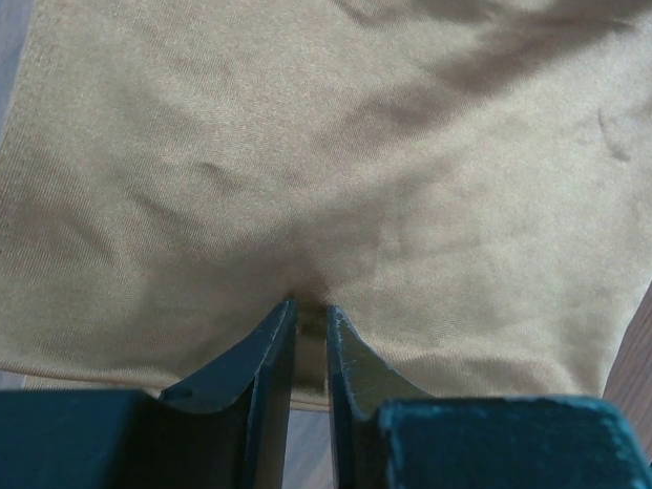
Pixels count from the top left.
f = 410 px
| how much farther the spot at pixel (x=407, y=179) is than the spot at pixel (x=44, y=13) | 3.6 cm |
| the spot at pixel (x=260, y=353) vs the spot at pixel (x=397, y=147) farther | the spot at pixel (x=397, y=147) |
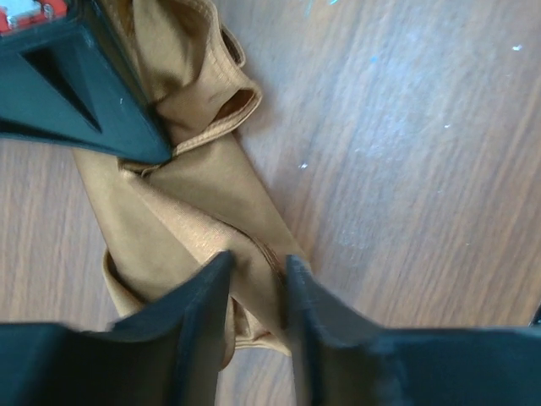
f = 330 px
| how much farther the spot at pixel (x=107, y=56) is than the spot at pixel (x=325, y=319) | 3.4 cm |
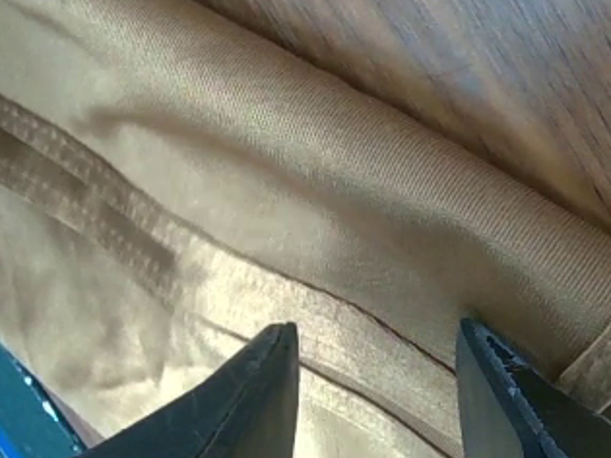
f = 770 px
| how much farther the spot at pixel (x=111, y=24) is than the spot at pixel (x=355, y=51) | 2.6 cm |
